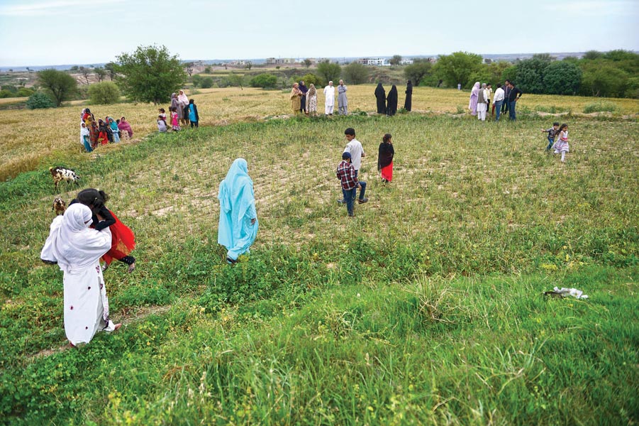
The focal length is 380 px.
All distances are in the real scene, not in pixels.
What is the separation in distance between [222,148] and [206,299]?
34.5ft

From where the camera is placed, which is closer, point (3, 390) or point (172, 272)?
point (3, 390)

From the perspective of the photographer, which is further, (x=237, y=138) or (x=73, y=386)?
(x=237, y=138)

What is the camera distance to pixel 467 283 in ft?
16.9

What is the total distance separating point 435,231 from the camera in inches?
282

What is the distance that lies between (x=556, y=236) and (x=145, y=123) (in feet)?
82.2

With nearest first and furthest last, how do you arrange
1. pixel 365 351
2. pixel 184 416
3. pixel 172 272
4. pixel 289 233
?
pixel 184 416 → pixel 365 351 → pixel 172 272 → pixel 289 233

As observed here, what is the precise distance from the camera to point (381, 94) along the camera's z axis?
20125 millimetres

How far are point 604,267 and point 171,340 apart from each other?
613 centimetres

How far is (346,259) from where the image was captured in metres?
6.25

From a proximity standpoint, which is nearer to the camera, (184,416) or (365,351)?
(184,416)

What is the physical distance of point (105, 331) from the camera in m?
4.80

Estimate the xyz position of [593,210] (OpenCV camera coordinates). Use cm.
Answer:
(559, -5, 768)

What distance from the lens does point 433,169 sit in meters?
11.2

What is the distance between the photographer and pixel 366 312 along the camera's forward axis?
4477 mm

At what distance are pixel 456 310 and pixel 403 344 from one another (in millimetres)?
975

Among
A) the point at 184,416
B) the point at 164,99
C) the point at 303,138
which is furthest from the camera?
the point at 164,99

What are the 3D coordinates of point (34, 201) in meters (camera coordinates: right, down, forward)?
(-8.01, -0.31, 10.60)

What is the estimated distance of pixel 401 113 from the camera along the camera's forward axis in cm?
2084

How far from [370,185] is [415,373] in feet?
23.3

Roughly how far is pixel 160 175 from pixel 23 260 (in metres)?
5.59

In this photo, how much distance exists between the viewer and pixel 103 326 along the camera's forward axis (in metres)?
4.85

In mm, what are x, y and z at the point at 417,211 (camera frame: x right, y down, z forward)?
(2098, -23, 8086)
